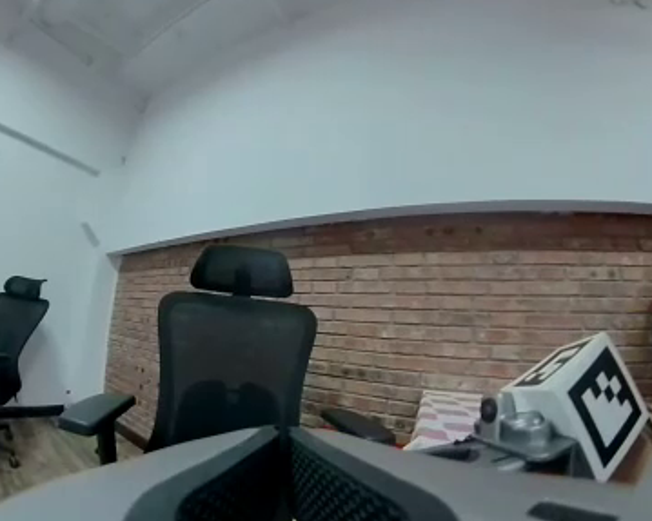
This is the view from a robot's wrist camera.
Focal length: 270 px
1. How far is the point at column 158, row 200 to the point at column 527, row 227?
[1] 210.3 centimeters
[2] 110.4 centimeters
1
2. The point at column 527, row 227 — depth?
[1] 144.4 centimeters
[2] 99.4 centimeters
2
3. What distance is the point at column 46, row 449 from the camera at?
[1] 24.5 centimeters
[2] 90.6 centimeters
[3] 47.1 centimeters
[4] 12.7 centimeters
2
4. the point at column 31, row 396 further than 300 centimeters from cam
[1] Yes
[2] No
2
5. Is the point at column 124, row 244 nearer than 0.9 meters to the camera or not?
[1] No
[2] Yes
1
